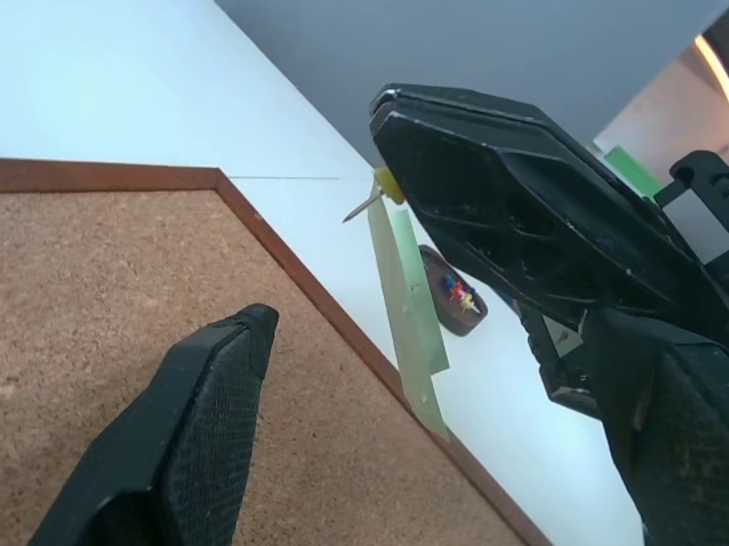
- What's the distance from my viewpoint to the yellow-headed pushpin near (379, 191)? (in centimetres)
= 9.8
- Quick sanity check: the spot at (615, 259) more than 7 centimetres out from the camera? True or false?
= True
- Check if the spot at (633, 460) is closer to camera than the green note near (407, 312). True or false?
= True
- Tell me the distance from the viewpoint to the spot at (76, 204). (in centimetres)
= 23.1
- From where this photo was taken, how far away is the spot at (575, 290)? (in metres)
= 0.097
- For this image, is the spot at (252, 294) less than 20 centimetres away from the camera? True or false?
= False
